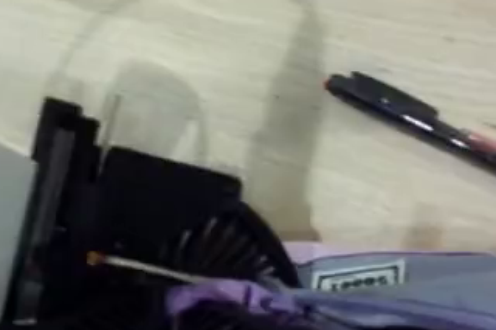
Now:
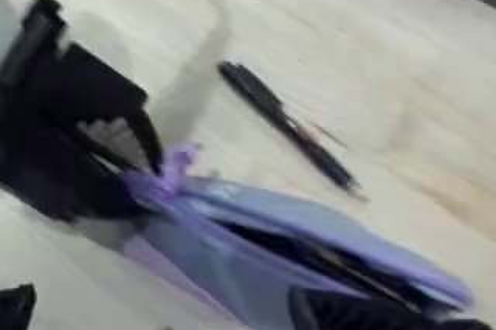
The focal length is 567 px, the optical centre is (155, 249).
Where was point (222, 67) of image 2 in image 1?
[329, 83]
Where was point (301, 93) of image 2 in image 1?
[459, 85]
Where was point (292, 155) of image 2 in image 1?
[472, 180]
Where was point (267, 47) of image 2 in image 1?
[388, 34]
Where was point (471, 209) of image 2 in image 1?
out of view
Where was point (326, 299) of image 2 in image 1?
on the gripper
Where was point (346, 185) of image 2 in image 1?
out of view
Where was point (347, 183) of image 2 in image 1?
out of view
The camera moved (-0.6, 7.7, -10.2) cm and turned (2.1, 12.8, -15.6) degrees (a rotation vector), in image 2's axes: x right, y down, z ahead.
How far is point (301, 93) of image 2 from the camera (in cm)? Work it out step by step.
Same point in image 1: (459, 85)
Lens distortion: small
With the camera's turn undone = (459, 85) rotated by (-2.1, -12.8, 15.6) degrees = (337, 184)
Shift in y = 184 − 93 = 91 px
Pixels from centre = 184 − 249 = -65 px
Depth = (focal length × move down − pixels from centre × move ahead) / shift = (567 × 7.7 − (-65) × (-10.2)) / 91 = (4365.9 − 663) / 91 = 3702.9 / 91 = 40.7 cm
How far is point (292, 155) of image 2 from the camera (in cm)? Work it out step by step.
Same point in image 1: (472, 180)
Lens distortion: small
With the camera's turn undone = (472, 180) rotated by (-2.1, -12.8, 15.6) degrees = (326, 270)
Shift in y = 270 − 155 = 115 px
Pixels from centre = 270 − 249 = 21 px
Depth = (focal length × move down − pixels from centre × move ahead) / shift = (567 × 7.7 − 21 × (-10.2)) / 115 = (4365.9 − (-214.2)) / 115 = 4580.1 / 115 = 39.8 cm
